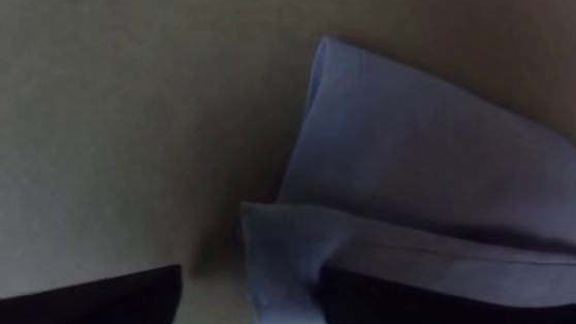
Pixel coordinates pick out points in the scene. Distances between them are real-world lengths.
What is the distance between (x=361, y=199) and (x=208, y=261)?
61 millimetres

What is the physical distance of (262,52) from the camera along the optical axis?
145mm

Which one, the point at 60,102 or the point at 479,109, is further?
the point at 479,109

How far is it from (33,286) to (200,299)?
69 mm

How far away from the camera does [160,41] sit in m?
0.136

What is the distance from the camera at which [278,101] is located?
5.58 inches

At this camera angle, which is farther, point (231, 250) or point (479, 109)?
point (479, 109)

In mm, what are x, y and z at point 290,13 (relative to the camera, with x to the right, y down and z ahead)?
(2, -67, 151)

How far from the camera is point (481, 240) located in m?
0.142

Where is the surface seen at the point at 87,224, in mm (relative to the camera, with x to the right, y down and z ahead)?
(-75, 23, 118)

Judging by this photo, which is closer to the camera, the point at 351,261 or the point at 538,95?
the point at 351,261

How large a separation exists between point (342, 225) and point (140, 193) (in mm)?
74

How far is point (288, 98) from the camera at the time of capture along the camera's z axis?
0.143 meters

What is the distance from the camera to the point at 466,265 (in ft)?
0.433

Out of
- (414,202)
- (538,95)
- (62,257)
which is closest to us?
(62,257)

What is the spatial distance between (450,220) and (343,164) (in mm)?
54

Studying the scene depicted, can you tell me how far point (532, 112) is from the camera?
0.597ft

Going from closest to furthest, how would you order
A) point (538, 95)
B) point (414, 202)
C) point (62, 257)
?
1. point (62, 257)
2. point (414, 202)
3. point (538, 95)

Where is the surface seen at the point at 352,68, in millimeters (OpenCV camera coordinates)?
(27, -39, 143)

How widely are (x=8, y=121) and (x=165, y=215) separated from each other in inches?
3.24

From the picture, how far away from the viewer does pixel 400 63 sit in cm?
14.7

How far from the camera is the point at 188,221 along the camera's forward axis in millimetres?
125

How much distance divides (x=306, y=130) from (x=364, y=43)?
0.182 feet
